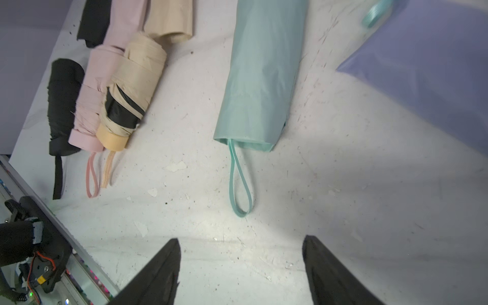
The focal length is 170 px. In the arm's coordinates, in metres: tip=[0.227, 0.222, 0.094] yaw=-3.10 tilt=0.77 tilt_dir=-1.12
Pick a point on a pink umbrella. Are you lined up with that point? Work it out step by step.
Pink umbrella: pixel (90, 105)
Spot straight below the gripper: (271, 224)
Gap right in the image ~ -0.266 m
Gap up in the image ~ 0.147 m
Image right, in the arm's axes = (cos(yaw), sin(yaw)) = (cos(-3.10), sin(-3.10)) = (-0.999, -0.042)
Image up, in the arm's axes = (-sin(yaw), cos(yaw)) = (0.042, -0.999)
Move = gap right * image right + gap up * image up = -0.266 * (-0.999, -0.042) + 0.147 * (0.042, -0.999) = (0.272, -0.136) m
New position = tip + move = (0.227, 0.222) + (0.272, -0.136) = (0.499, 0.086) m
Distance to move = sqrt(0.272**2 + (-0.136)**2) = 0.304 m
Lined up (within 0.02 m)? 0.304 >= 0.02, so no
